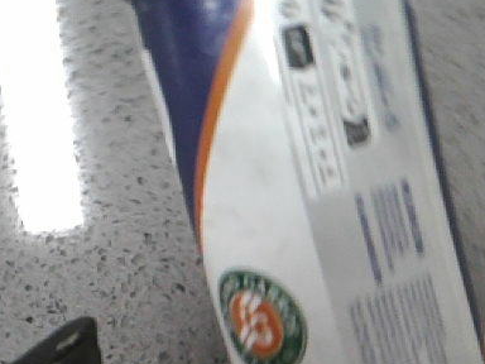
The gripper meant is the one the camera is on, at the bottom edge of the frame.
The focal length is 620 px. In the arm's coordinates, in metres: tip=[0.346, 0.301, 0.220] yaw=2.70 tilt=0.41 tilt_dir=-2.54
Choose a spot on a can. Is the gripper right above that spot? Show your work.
Can: at (272, 13)
Where the gripper would land: (296, 326)
Gap right in the image ≈ -0.006 m
Gap up in the image ≈ 0.070 m
Image right, in the arm's axes = (cos(yaw), sin(yaw)) = (cos(2.70), sin(2.70)) = (-0.904, 0.427)
Image up, in the arm's axes = (-sin(yaw), cos(yaw)) = (-0.427, -0.904)
Move = gap right × image right + gap up × image up = -0.006 × (-0.904, 0.427) + 0.070 × (-0.427, -0.904) = (-0.024, -0.066) m
Goal = tip + move = (0.346, 0.301) + (-0.024, -0.066) = (0.322, 0.235) m
Distance to move = √((-0.024)² + (-0.066)²) = 0.070 m
Lined up (within 0.02 m)? 0.070 ≥ 0.02, so no
